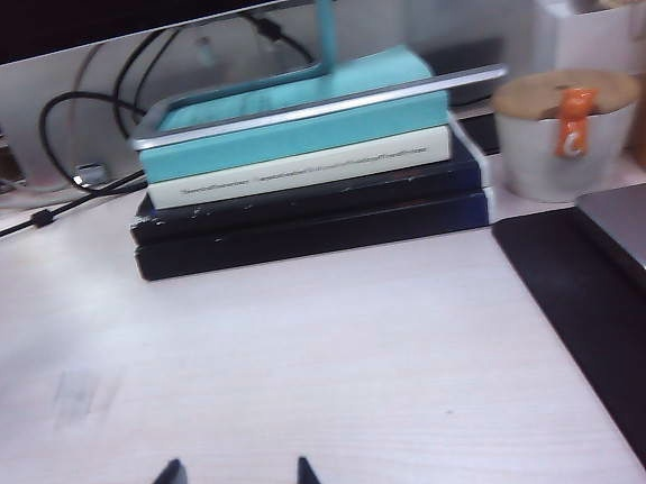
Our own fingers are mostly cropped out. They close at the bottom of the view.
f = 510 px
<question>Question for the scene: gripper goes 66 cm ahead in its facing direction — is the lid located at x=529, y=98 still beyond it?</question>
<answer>Nope.</answer>
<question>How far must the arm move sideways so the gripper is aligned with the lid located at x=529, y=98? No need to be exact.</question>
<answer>Right: 18 cm.</answer>
